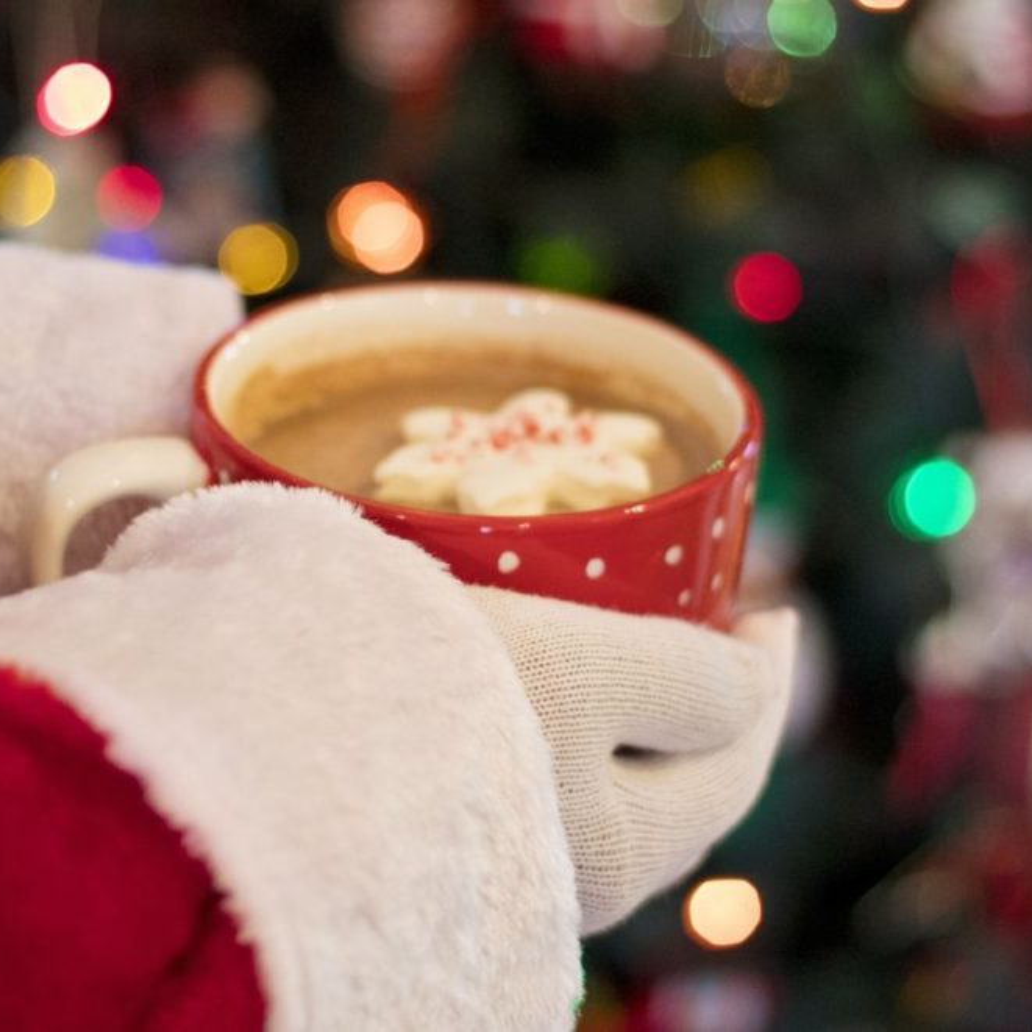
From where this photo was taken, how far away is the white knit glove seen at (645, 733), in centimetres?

About 41.5 centimetres.

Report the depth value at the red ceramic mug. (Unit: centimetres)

I'd estimate 40.1 centimetres.

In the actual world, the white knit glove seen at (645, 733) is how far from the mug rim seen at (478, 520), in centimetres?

I'd say 5.4 centimetres.

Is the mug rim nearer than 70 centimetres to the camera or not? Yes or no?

yes

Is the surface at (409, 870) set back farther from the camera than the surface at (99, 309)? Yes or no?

no

